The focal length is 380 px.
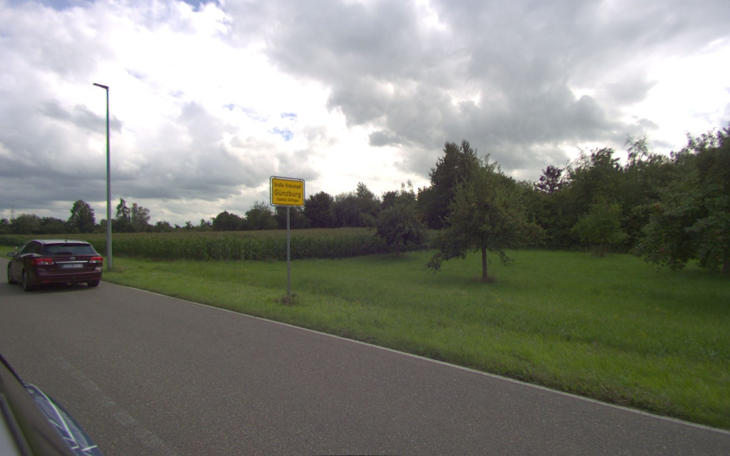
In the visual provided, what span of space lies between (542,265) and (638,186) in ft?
66.6

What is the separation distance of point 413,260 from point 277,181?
23911 mm

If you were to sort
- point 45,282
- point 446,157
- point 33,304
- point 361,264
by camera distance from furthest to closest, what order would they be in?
point 446,157 > point 361,264 > point 45,282 > point 33,304

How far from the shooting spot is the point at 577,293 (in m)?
12.9

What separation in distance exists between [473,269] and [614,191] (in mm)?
25458

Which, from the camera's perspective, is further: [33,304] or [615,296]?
[615,296]

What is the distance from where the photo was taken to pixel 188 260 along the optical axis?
84.9ft

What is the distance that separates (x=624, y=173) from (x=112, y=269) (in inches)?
1726

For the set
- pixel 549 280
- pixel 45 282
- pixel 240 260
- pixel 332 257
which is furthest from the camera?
pixel 332 257

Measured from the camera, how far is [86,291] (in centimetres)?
1093

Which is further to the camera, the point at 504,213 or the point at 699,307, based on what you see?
the point at 504,213

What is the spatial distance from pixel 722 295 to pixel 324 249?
79.0 feet

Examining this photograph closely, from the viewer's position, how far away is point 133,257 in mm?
31014

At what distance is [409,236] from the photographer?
108 feet

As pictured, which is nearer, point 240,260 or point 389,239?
point 240,260

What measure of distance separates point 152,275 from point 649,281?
22.0 metres

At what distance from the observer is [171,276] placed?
15593mm

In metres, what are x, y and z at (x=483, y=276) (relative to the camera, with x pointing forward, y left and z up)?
(19.32, -6.31, -2.44)

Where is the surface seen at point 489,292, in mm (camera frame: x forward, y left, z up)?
(12747, -4358, -2149)

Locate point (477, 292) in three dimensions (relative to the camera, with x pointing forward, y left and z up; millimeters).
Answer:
(12665, -3944, -2138)

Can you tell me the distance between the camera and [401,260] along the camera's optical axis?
30.4 meters

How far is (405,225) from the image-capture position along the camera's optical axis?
2984 centimetres

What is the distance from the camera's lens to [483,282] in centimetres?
1616
